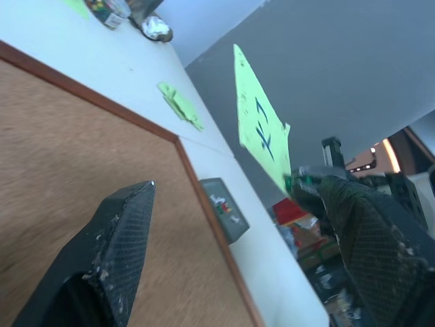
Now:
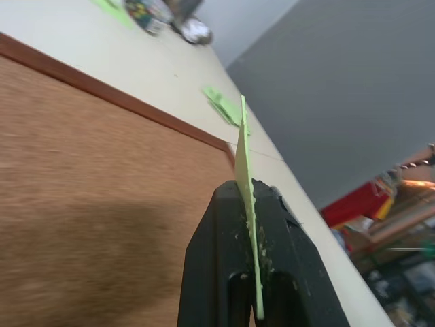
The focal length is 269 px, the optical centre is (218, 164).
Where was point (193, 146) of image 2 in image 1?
[142, 136]
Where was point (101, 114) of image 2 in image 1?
[54, 99]
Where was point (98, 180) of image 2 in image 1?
[49, 156]
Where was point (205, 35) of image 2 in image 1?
[164, 32]
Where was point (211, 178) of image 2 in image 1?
[157, 165]
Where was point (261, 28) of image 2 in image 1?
[221, 31]
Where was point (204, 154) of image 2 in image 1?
[153, 143]
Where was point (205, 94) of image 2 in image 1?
[161, 90]
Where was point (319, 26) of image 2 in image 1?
[274, 34]
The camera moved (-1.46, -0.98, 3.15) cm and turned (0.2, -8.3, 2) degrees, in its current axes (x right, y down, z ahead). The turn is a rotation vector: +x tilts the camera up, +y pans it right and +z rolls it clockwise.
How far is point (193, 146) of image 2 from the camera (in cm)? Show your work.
Same point in image 1: (142, 136)
Lens distortion: small
Corrected for the turn = (142, 136) rotated by (-0.2, 8.3, -2) degrees = (182, 140)
Parallax in x = 182 - 193 = -11 px
Pixels from centre = 182 - 218 = -36 px
Depth = (focal length * move right - pixels from centre * move ahead) / parallax = (269 * (-1.46) - (-36) * 3.15) / (-11) = (-392.74 - (-113.4)) / (-11) = -279.34 / (-11) = 25.4 cm
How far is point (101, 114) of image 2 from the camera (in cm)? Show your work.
Same point in image 1: (54, 99)
Lens distortion: small
Corrected for the turn = (54, 99) rotated by (-0.2, 8.3, -2) degrees = (102, 109)
Parallax in y = 109 - 114 = -5 px, too small to triangulate
Depth ≈ 17.6 cm
